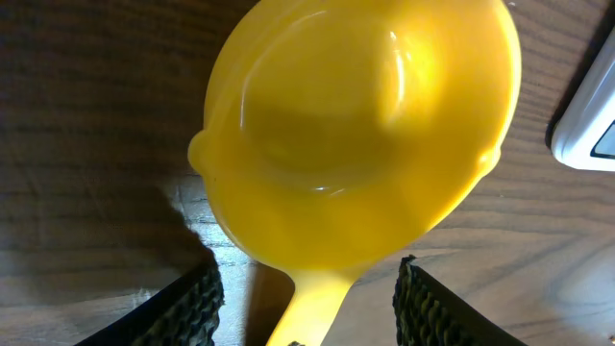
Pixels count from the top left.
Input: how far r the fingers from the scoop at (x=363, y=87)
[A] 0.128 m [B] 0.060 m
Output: B
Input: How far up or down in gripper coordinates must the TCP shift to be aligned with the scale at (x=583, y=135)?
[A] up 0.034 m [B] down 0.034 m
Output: A
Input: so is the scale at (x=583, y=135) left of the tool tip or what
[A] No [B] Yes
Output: A
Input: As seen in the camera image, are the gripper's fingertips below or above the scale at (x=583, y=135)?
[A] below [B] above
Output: A
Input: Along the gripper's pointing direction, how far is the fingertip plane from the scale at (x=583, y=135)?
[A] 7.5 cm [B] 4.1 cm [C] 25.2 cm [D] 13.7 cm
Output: B
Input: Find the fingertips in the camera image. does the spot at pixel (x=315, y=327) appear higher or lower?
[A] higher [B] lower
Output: B
